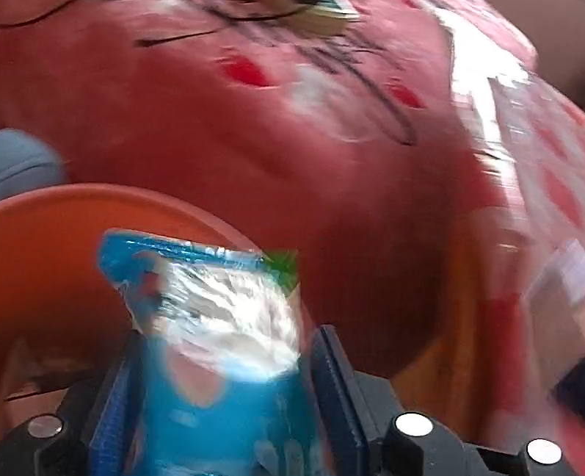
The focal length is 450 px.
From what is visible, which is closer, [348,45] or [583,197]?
[583,197]

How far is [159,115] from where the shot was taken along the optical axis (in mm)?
333

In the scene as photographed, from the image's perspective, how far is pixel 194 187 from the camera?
327 millimetres

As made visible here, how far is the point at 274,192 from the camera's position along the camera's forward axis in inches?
12.69

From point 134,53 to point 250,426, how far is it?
336 mm

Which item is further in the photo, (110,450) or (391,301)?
(391,301)

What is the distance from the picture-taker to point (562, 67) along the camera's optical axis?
221.8 cm

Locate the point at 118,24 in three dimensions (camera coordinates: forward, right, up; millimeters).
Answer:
(347, -150, 191)

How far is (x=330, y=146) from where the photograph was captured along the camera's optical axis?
1.188ft

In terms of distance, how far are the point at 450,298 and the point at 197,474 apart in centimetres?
15.8

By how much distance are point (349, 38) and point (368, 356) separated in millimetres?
415

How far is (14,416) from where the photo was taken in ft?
0.746

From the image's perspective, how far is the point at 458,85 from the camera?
1.122ft

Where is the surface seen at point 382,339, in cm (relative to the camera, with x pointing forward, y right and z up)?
(33.0, 6.9, -7.6)

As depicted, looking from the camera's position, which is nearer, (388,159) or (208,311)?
(208,311)

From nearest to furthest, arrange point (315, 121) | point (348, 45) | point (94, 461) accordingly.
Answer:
point (94, 461), point (315, 121), point (348, 45)

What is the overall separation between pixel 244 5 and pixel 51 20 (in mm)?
225

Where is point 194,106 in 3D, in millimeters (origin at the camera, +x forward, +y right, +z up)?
(332, -75, 102)

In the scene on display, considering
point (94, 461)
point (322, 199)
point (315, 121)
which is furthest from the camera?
point (315, 121)

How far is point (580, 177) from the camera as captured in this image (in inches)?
16.31

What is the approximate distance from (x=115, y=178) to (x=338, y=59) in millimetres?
296

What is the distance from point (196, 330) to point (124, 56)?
0.312 metres

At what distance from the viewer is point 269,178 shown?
1.067 feet
